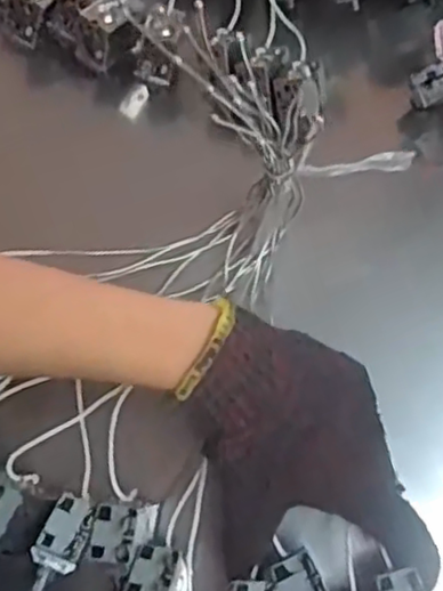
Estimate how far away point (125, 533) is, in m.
0.388
